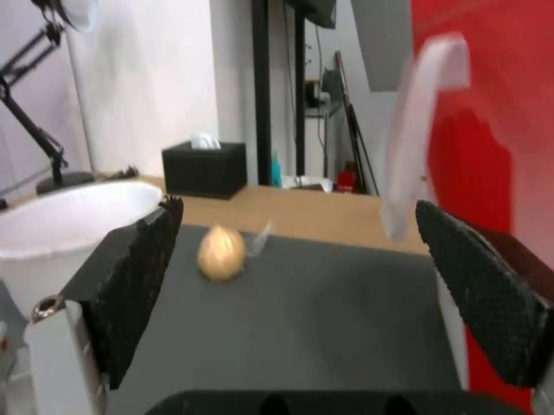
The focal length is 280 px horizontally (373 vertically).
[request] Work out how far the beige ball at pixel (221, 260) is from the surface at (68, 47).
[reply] about 90.8 centimetres
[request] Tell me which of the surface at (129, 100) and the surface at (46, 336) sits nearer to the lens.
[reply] the surface at (46, 336)
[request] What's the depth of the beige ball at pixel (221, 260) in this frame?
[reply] about 43.7 centimetres
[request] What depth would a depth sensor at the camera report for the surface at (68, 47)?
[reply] about 92.8 centimetres
